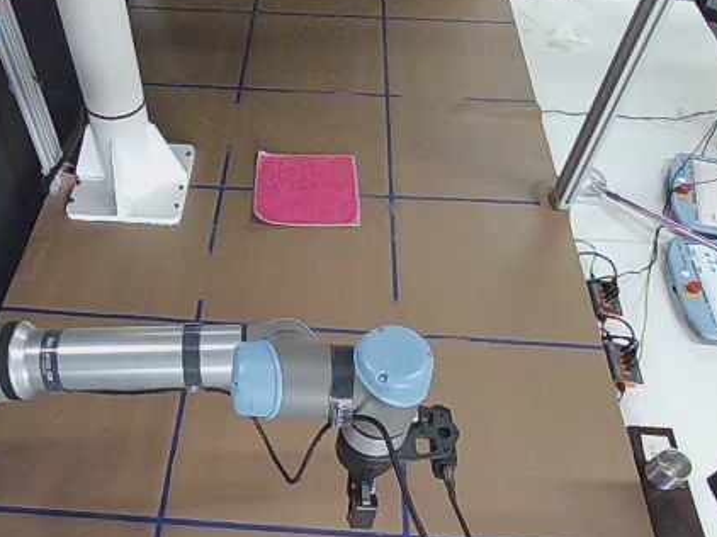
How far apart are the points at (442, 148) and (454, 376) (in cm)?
67.3
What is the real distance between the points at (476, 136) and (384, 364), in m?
1.217
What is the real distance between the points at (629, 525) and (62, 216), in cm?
127.4
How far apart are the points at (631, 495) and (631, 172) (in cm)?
100.9
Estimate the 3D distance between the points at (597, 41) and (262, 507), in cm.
192.1
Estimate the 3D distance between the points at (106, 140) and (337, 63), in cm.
78.5
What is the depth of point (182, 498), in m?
1.039
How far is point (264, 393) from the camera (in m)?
0.599
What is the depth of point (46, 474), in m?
1.065
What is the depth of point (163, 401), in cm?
115.1
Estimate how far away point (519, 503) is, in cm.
103.8
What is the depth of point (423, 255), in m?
1.359
